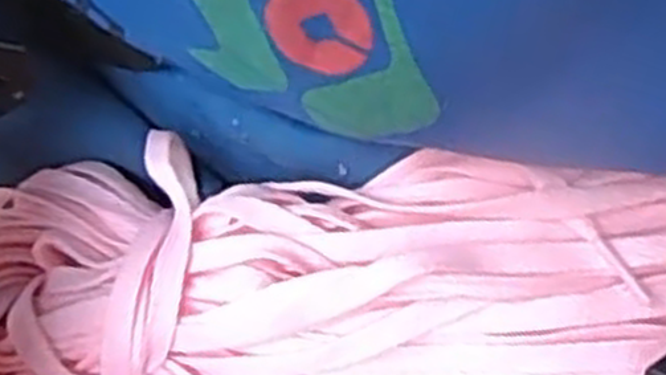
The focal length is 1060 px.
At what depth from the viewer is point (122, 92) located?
333 mm

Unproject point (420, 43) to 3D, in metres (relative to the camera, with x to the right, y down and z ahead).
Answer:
(0.020, -0.032, 0.236)

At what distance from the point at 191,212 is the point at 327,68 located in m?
0.065

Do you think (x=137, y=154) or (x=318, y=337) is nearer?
(x=318, y=337)

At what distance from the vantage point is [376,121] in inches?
10.23

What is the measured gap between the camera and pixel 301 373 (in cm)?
27.7

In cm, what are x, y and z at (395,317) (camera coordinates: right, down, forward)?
(1.6, 3.3, 27.1)

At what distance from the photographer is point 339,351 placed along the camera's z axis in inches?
10.71

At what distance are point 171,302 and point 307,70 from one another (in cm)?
7.3

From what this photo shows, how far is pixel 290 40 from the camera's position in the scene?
0.247 meters

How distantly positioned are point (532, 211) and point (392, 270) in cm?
4.0

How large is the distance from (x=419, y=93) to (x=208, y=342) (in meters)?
0.087

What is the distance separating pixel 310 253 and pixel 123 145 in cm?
8.2

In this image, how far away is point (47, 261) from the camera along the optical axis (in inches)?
11.81

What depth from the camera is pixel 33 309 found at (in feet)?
0.952

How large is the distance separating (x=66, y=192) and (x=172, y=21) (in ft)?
0.230

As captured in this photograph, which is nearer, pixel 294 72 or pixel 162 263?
pixel 294 72

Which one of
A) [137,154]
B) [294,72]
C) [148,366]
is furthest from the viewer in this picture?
[137,154]

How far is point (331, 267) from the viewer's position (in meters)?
0.275

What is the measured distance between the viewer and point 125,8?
0.285 meters

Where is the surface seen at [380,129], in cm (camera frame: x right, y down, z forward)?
(1.2, -1.4, 26.2)

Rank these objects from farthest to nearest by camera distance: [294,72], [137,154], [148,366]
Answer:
[137,154] > [148,366] > [294,72]
